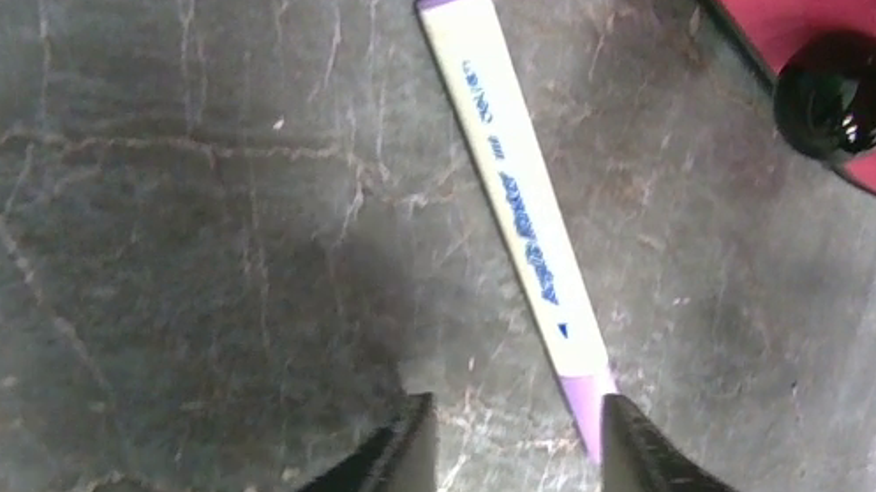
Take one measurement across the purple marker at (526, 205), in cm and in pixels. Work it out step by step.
Actual size ≈ 1.3 cm
Endpoints: (496, 216), (554, 196)
Size in pixels = √((554 - 496)² + (216 - 196)²) = 61 px
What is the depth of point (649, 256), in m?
0.200
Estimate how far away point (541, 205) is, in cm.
15.4
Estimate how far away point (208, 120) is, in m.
0.116
